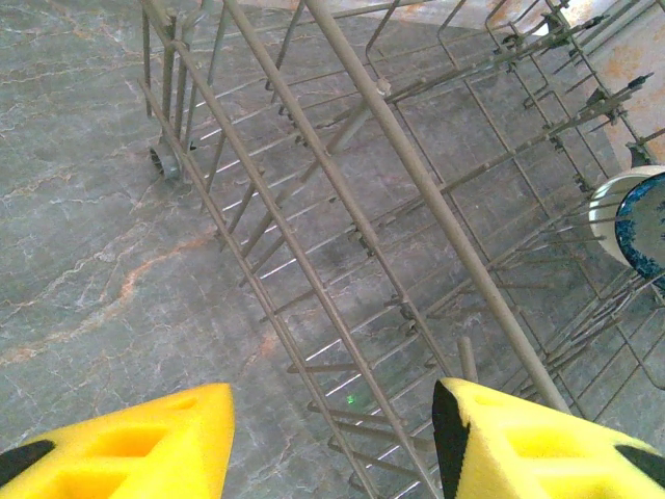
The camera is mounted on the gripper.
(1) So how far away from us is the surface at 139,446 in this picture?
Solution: 0.073 m
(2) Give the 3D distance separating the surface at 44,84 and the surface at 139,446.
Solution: 0.355 m
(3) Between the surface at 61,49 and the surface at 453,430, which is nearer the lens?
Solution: The surface at 453,430
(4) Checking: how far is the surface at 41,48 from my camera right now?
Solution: 0.330 m
